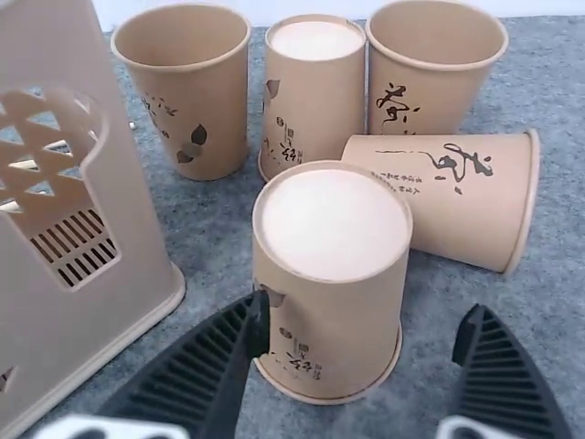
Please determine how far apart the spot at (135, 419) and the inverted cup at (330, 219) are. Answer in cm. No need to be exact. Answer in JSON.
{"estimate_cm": 9}
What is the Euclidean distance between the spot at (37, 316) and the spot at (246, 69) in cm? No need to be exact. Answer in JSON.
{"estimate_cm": 15}
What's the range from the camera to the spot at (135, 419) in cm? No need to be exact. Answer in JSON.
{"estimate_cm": 8}
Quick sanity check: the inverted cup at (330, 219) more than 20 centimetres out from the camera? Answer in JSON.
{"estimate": false}
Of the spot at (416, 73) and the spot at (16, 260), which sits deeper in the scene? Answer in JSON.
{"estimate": "spot at (416, 73)"}
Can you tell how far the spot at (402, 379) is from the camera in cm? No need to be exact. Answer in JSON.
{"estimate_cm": 18}
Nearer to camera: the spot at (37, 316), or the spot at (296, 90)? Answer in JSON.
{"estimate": "spot at (37, 316)"}
